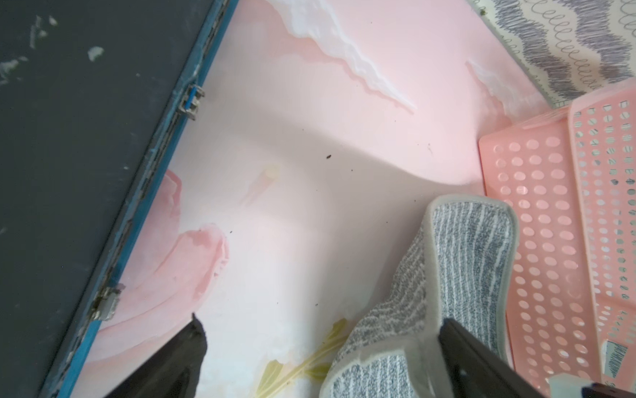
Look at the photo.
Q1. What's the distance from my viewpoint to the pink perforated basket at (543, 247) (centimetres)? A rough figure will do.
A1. Roughly 25 centimetres

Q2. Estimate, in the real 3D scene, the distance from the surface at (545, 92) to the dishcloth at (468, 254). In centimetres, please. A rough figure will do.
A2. Roughly 36 centimetres

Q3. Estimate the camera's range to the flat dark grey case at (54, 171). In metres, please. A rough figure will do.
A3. Roughly 0.09 metres

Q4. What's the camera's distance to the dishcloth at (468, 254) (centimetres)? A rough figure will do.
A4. Roughly 23 centimetres

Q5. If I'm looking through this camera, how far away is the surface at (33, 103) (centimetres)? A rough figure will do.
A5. Roughly 9 centimetres

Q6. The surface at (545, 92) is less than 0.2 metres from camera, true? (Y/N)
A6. N

